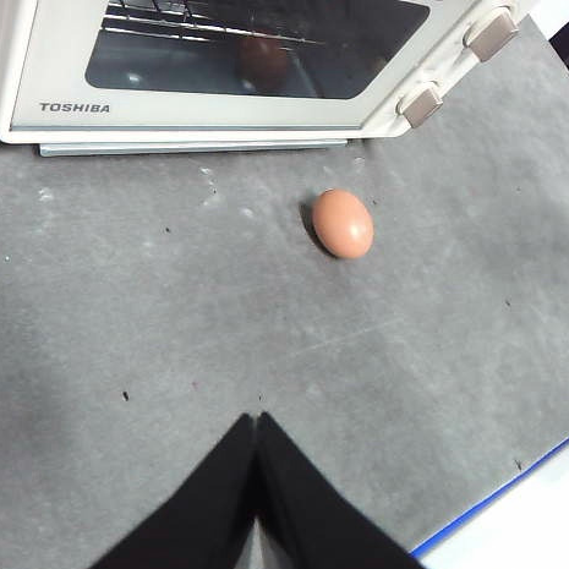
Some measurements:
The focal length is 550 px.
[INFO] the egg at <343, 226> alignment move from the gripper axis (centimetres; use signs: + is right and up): 6.7, -3.3
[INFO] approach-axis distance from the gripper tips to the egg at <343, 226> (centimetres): 32.4
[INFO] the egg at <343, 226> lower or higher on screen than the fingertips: higher
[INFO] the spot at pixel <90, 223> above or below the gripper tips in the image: above
